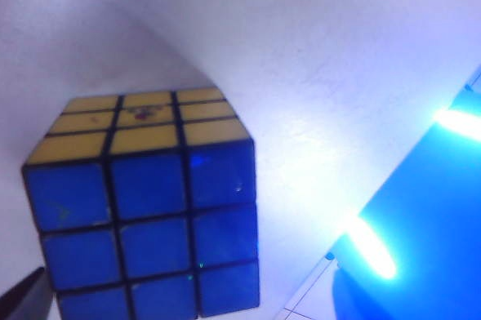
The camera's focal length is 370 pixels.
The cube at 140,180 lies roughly one inch from the fingertips.
